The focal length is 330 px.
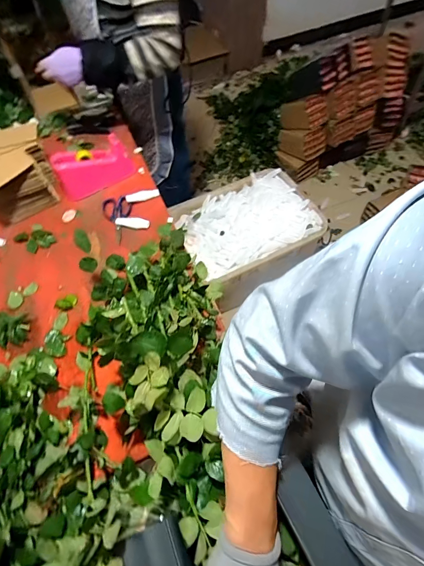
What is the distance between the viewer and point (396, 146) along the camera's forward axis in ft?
7.33

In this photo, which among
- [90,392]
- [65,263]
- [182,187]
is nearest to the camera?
[90,392]

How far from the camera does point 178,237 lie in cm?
80.5

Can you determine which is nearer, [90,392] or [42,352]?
[90,392]

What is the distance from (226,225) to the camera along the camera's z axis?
1.46 m

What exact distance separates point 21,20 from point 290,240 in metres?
1.47

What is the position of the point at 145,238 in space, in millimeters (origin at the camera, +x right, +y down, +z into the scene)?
(-172, -112, 876)

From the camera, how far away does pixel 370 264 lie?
22.1 centimetres

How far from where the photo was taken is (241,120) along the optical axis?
2292 mm

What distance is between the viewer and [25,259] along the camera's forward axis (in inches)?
33.63

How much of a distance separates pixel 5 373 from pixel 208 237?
98.5cm

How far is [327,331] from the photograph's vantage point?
0.25 metres

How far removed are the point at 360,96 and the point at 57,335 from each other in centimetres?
217.2

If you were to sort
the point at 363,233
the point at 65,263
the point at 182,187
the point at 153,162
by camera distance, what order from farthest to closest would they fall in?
1. the point at 182,187
2. the point at 153,162
3. the point at 65,263
4. the point at 363,233

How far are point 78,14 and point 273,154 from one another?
1431 millimetres

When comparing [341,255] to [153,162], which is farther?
[153,162]

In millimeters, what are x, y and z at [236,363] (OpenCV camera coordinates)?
(25, 81, 317)

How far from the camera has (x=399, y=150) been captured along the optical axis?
7.310ft

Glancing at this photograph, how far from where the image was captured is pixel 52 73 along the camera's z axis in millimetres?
949

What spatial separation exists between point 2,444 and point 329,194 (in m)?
2.00

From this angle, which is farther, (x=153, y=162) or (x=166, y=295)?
(x=153, y=162)

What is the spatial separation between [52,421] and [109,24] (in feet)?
3.45

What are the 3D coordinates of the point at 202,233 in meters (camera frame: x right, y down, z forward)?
(-0.038, -0.217, 1.490)
